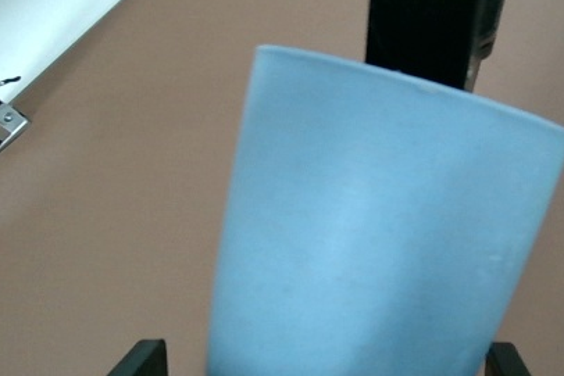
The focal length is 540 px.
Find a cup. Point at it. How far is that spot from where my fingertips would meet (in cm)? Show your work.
Where the fingertips would meet: at (326, 374), depth ≈ 16.4 cm
Cup: at (391, 192), depth ≈ 11.8 cm
Forward = object depth - fingertip depth = 11.8 - 16.4 = -4.6 cm
Right of the fingertips ≈ 1.7 cm
Down from the fingertips ≈ -5.8 cm
Distance = √(forward² + right² + down²) = √((-4.6)² + 1.7² + (-5.8)²) = 7.6 cm
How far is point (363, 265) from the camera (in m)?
0.121
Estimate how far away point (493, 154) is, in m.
0.119
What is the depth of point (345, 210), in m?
0.120
